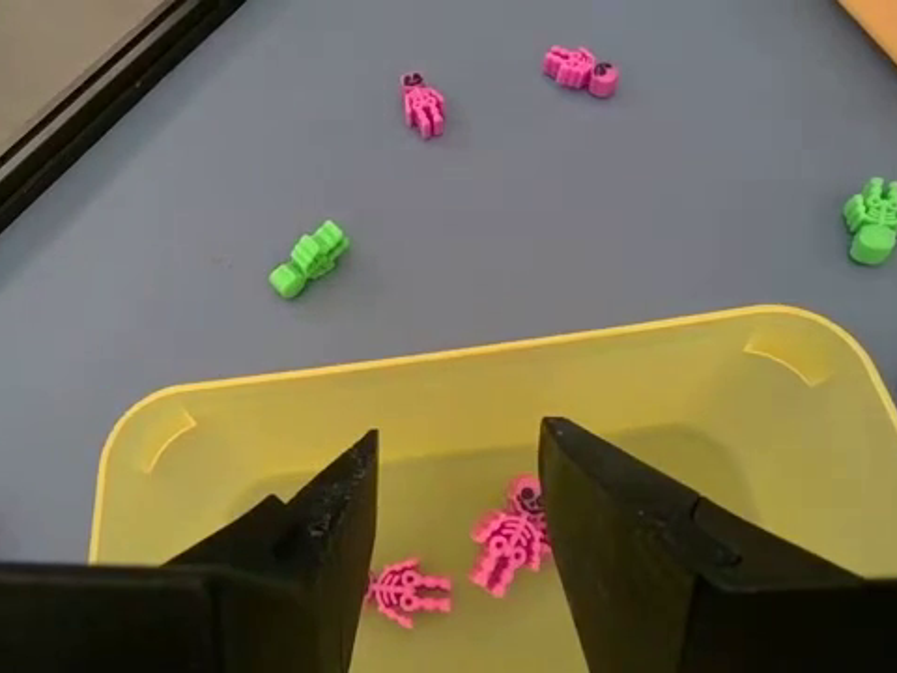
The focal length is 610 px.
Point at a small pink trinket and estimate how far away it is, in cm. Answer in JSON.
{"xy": [397, 586], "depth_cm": 17.9}
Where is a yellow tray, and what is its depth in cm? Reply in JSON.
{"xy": [739, 395], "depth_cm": 17.4}
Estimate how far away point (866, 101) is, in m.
0.253
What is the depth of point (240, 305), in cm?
24.6
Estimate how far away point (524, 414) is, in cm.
18.3
